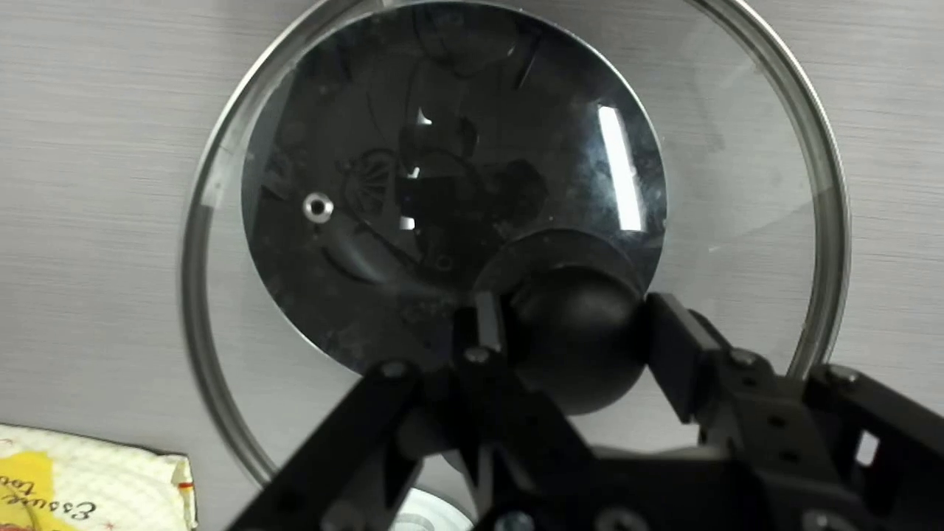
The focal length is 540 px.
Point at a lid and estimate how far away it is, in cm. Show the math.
Location: (460, 141)
Edges: (182, 262), (831, 137)
Size in pixels = √((831 - 182)² + (262 - 137)²) = 661 px
Actual size ≈ 24.4 cm
Depth = focal length × actual size / size in pixels = 540 × 24.4 / 661 = 19.9 cm
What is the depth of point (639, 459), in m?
0.097
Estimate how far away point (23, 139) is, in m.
0.411
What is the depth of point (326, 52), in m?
0.187
